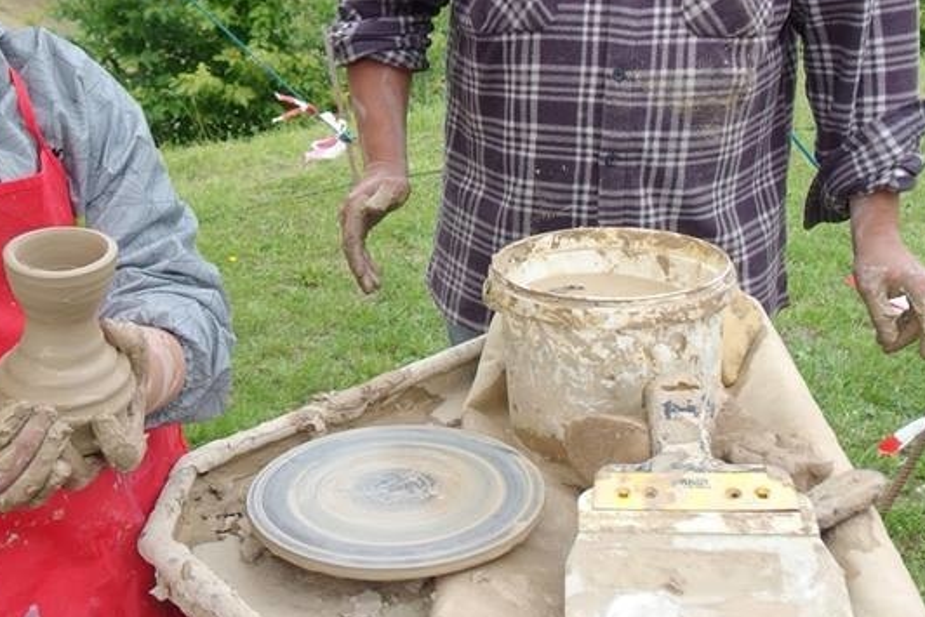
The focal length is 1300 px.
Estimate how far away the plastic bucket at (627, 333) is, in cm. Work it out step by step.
Edges: (484, 289), (740, 289)
Physical size ≈ 32.7 cm
Apparent size = 740 − 484 = 256 px
Distance = focal length × physical size ÷ apparent size = 1300 × 32.7 ÷ 256 = 166.1 cm
